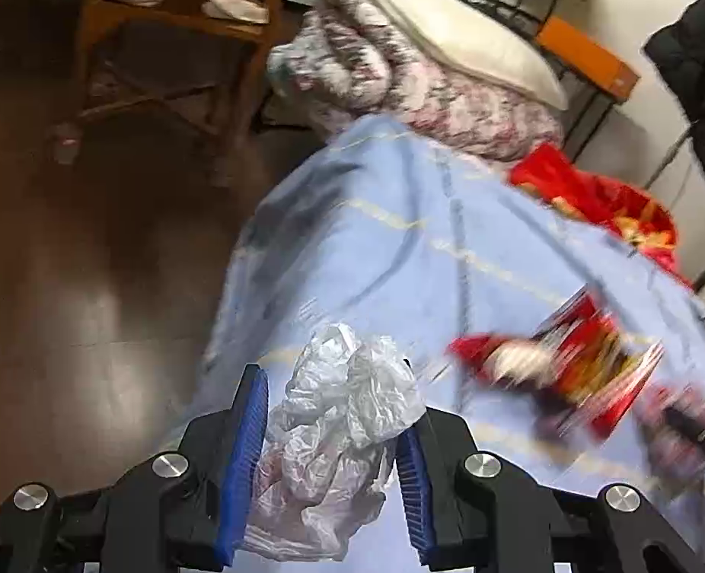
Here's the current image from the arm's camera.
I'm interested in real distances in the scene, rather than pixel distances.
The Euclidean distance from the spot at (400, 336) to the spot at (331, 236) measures 85 mm.
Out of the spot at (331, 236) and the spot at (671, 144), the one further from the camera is the spot at (671, 144).
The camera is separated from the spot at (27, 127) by 973 mm.
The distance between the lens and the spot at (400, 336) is 263 mm.
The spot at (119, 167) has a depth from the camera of 1029 mm.
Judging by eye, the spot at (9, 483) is 475 mm from the camera.
